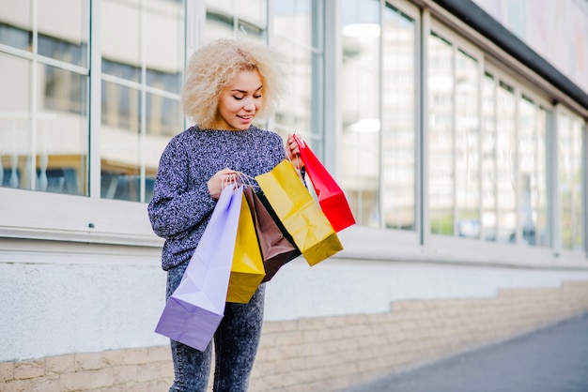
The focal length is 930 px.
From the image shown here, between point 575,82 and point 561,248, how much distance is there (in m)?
2.37

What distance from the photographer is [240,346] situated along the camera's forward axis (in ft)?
9.42

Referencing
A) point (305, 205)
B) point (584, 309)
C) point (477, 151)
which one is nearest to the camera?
point (305, 205)

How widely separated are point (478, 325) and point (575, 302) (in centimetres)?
446

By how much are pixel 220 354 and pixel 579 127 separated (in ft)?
38.0

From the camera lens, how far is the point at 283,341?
17.9 feet

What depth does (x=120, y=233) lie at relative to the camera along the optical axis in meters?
4.18

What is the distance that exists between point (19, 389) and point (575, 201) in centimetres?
1101

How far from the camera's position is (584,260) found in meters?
13.3

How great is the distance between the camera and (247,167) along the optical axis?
289cm

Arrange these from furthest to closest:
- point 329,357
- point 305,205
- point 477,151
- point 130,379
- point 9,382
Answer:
point 477,151, point 329,357, point 130,379, point 9,382, point 305,205

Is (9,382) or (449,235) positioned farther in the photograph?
(449,235)

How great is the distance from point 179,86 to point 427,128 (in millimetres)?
3131

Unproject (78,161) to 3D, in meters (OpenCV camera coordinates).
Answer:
(-0.97, -0.15, 4.15)

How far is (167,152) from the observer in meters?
2.85

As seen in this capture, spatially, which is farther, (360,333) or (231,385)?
(360,333)

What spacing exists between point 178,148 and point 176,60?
8.44 feet

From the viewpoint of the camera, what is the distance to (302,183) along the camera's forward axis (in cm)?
286

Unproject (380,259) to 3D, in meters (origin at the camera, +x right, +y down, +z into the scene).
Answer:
(0.64, 0.47, 6.80)

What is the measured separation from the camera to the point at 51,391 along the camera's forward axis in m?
3.70

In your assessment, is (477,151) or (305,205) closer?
(305,205)

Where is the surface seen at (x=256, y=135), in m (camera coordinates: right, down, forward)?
(-0.12, -0.19, 2.97)

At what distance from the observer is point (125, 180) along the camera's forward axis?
4.62 metres
